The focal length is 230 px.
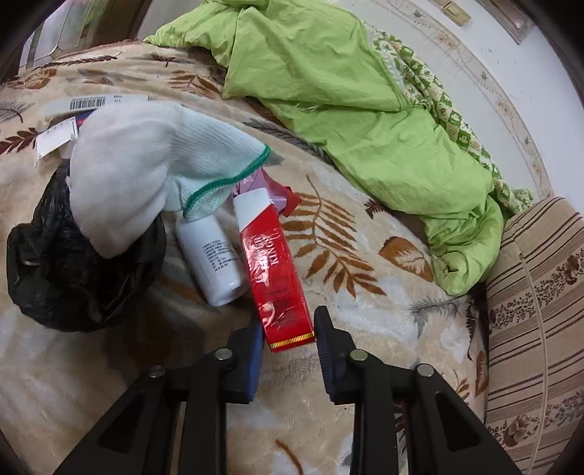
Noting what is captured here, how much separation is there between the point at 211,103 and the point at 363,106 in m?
0.266

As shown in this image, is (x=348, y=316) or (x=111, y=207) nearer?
(x=111, y=207)

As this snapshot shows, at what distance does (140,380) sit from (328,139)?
1.385 feet

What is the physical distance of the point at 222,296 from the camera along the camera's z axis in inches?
4.73

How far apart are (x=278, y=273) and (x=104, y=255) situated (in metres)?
0.081

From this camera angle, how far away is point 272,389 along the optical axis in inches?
4.63

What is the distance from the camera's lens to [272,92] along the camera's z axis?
0.314 meters

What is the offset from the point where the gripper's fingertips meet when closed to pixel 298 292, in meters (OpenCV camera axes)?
(0.004, -0.017, -0.022)

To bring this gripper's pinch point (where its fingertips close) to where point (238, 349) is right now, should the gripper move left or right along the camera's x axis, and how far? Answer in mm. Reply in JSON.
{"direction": "left", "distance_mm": 21}

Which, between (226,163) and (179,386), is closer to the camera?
(179,386)

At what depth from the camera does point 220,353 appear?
0.252 ft

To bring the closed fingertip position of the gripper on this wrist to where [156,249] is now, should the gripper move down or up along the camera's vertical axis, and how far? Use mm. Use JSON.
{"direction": "up", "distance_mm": 38}

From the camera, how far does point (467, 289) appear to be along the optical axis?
0.341 meters

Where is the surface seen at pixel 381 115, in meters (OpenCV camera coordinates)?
(0.183, -0.266, 0.349)

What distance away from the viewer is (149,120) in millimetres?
61

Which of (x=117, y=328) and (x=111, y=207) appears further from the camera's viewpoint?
(x=117, y=328)

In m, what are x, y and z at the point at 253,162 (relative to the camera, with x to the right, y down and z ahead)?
(-0.018, -0.048, 0.112)

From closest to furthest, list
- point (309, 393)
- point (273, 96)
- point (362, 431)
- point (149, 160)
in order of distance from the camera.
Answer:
point (362, 431) < point (149, 160) < point (309, 393) < point (273, 96)

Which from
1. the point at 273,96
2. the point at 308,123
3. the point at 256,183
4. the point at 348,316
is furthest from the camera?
the point at 308,123

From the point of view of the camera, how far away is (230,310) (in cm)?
13.6

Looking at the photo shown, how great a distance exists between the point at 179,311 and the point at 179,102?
279 mm

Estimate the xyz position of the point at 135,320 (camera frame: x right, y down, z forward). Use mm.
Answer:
(-85, 38, 100)

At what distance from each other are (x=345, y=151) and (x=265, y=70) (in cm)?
20.7

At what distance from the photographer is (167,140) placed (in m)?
0.070

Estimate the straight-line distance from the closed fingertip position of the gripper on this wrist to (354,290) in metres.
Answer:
0.102

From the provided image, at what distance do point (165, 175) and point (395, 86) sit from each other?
457 mm

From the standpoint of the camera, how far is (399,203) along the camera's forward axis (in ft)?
1.246
